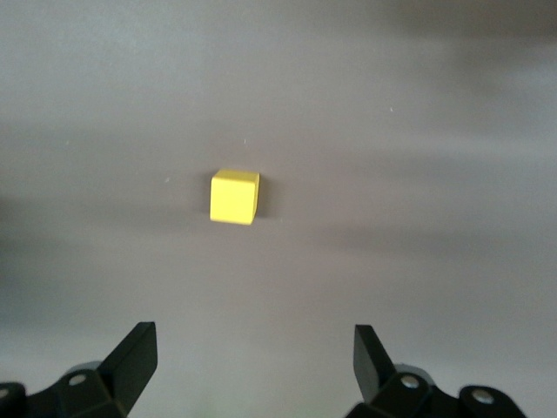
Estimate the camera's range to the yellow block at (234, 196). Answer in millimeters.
377 mm.

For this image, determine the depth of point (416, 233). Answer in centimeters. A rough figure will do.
43 cm.

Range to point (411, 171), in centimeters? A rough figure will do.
41 cm.

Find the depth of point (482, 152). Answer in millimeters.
395 mm.

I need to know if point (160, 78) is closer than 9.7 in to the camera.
No.

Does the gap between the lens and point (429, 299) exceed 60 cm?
No.

